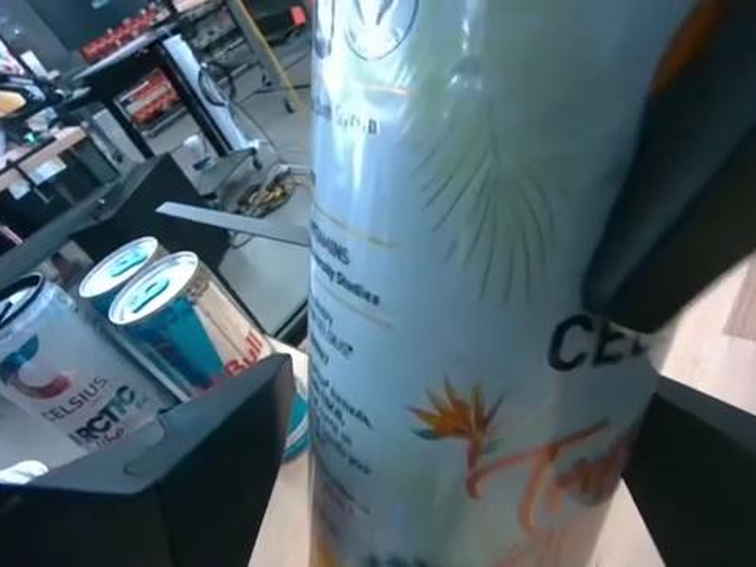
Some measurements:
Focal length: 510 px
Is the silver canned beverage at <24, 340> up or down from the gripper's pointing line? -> Down
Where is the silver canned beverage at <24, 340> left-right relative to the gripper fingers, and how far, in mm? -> Left: 195mm
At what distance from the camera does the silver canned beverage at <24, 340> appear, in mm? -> 249mm
